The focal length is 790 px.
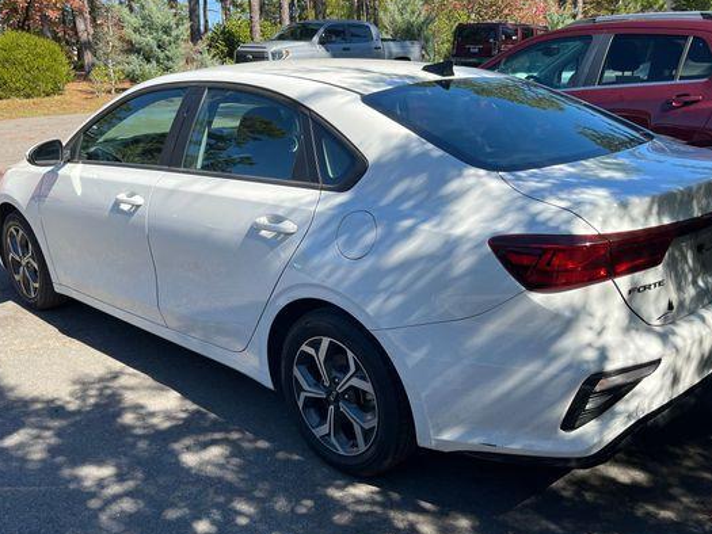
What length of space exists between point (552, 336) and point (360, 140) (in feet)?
3.90

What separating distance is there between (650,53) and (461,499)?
14.6 ft

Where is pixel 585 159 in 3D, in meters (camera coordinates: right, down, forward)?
(0.96, -0.45, 3.29)

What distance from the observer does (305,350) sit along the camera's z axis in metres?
3.40

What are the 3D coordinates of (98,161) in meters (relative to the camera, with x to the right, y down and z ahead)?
(-1.50, -0.61, 4.68)

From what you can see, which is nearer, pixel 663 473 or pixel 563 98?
pixel 663 473

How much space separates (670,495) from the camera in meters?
3.18

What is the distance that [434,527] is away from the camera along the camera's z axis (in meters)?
3.05

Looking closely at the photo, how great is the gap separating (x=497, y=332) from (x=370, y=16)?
1975 inches

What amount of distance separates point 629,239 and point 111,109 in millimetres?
3242

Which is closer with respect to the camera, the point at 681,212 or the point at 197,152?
the point at 681,212

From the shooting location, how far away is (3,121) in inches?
760

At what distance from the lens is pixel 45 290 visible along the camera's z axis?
5313 mm

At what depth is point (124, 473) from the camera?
347 cm

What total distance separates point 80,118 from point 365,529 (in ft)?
61.5

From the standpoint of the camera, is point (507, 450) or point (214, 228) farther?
point (214, 228)

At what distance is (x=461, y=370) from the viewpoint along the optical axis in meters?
2.81

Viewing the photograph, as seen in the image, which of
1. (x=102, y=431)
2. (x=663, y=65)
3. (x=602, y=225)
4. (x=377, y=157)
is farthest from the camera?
(x=663, y=65)

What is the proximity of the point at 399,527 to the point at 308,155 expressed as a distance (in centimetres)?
160

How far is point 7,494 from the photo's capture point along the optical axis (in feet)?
11.0

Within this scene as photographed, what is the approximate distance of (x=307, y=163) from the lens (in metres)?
3.45

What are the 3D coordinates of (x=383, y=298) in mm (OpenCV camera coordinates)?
(102, 119, 2951)

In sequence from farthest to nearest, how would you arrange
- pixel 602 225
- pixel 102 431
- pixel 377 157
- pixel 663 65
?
pixel 663 65
pixel 102 431
pixel 377 157
pixel 602 225
